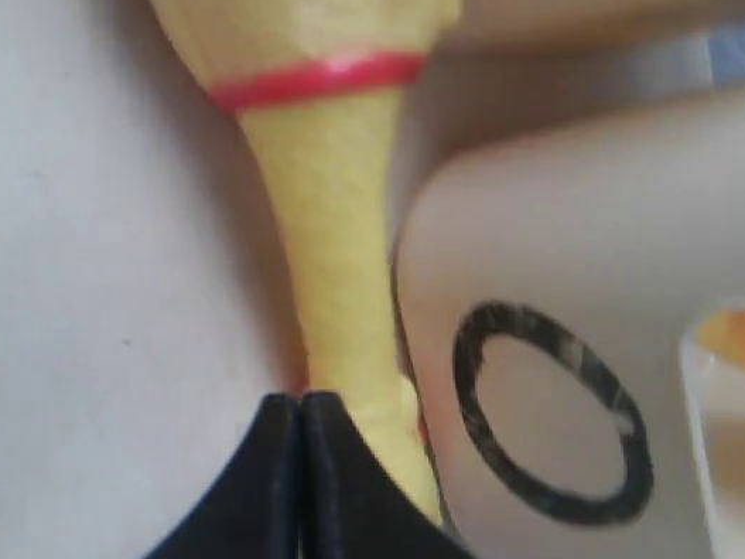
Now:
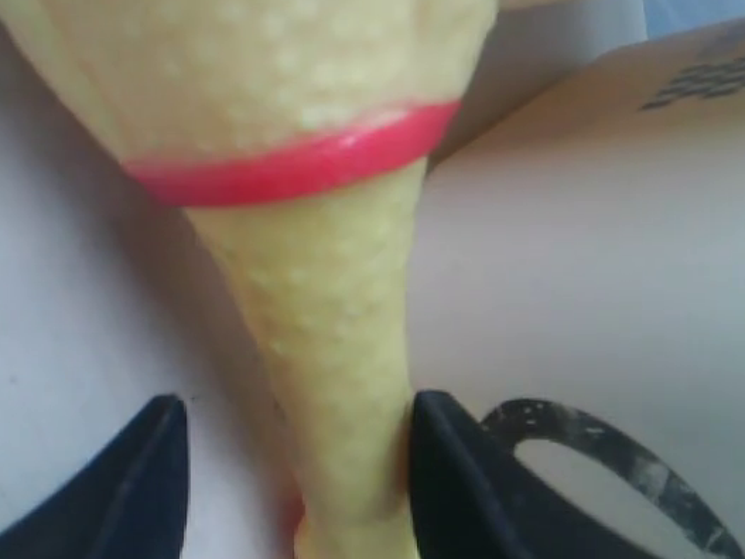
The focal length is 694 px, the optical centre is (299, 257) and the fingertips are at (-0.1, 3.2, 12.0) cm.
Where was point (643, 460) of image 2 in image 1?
[565, 340]
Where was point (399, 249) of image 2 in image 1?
[375, 151]
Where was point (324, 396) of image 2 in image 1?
[316, 253]
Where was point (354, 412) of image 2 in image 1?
[337, 268]
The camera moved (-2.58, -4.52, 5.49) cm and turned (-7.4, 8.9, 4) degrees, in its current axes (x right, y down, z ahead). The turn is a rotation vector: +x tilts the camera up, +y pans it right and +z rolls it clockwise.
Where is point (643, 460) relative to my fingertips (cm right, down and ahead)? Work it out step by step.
Match in image 1: (565, 340)
Lens distortion: small
With the camera's turn undone = (565, 340) rotated by (7.4, -8.9, -4) degrees = (448, 234)
Shift in y = 234 − 460 = -226 px
Pixels from centre = 234 − 257 = -23 px
Depth = (focal length × move down − pixels from centre × move ahead) / shift = (694 × (-4.52) − (-23) × 5.49) / (-226) = (-3136.88 − (-126.27)) / (-226) = -3010.61 / (-226) = 13.3 cm
Right of the camera = (x − centre x) × depth / focal length = (643 − 299) × 13.3 / 694 = 6.6 cm
Down from the camera = (y − centre y) × depth / focal length = (460 − 257) × 13.3 / 694 = 3.9 cm
From the fingertips = (right, down, depth) − fingertips = (6.6, 3.9, 13.3) − (-0.1, 3.2, 12.0) = (6.7, 0.7, 1.3) cm
Is that point where the fingertips would close? no
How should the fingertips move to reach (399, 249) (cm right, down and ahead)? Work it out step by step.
Match in image 1: (375, 151)
Lens distortion: small
With the camera's turn undone = (375, 151) rotated by (7.4, -8.9, -4) degrees = (256, 56)
Shift in y = 56 − 249 = -193 px
Pixels from centre = 56 − 257 = -201 px
Depth = (focal length × move down − pixels from centre × move ahead) / shift = (694 × (-4.52) − (-201) × 5.49) / (-193) = (-3136.88 − (-1103.49)) / (-193) = -2033.39 / (-193) = 10.5 cm
Right of the camera = (x − centre x) × depth / focal length = (399 − 299) × 10.5 / 694 = 1.5 cm
Down from the camera = (y − centre y) × depth / focal length = (249 − 257) × 10.5 / 694 = -0.1 cm
From the fingertips = (right, down, depth) − fingertips = (1.5, -0.1, 10.5) − (-0.1, 3.2, 12.0) = (1.6, -3.3, -1.5) cm
Is that point where the fingertips would close? no
